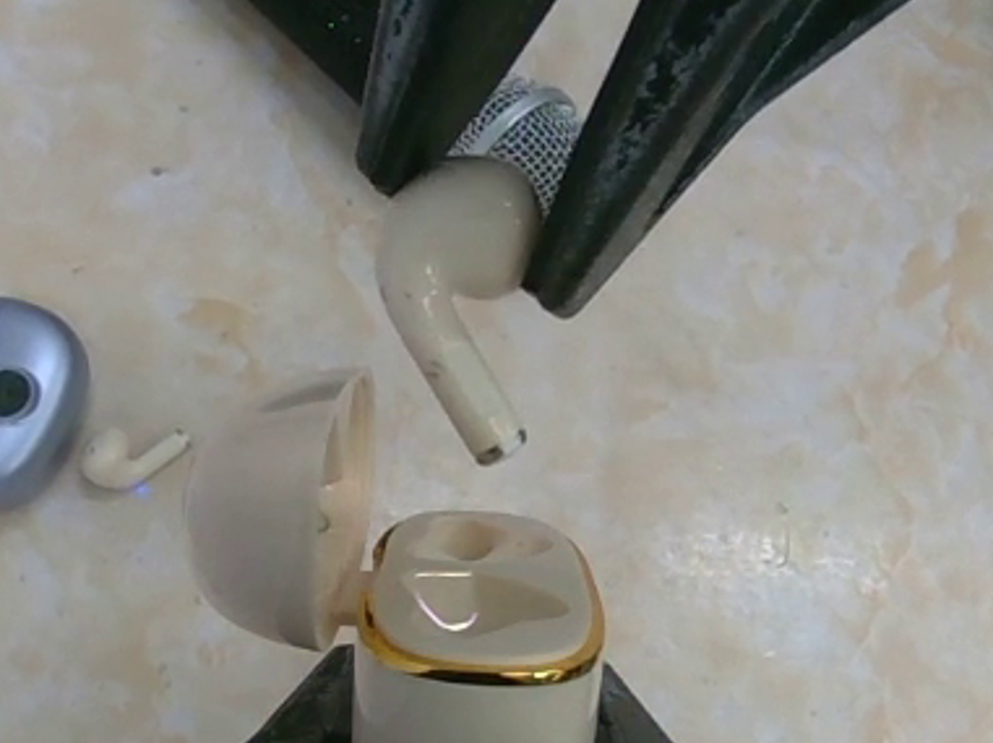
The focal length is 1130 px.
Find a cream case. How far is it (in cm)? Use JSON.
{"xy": [475, 603], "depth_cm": 10.0}
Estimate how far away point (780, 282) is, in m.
0.380
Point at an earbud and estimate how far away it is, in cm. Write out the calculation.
Pixel: (113, 473)
Edges: (82, 460), (173, 460)
Size in the image = 173 − 82 = 91 px
Actual size ≈ 2.6 cm
Depth = focal length × actual size ÷ size in the image = 1130 × 2.6 ÷ 91 = 32.3 cm
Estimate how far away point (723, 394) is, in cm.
36.6
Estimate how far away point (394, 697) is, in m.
0.092
